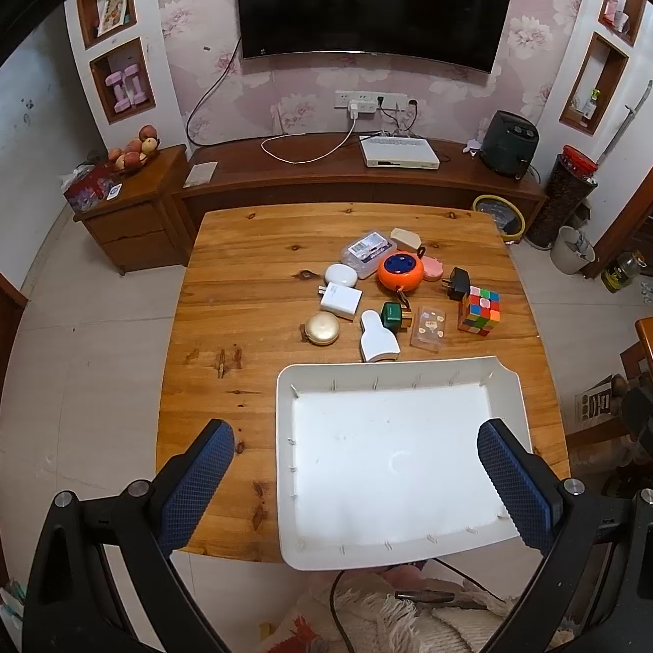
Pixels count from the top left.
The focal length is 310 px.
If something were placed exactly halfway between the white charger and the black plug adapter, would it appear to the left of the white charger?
no
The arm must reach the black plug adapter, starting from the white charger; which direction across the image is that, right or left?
right
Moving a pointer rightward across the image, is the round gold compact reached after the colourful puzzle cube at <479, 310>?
no
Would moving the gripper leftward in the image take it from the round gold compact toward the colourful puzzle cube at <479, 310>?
no
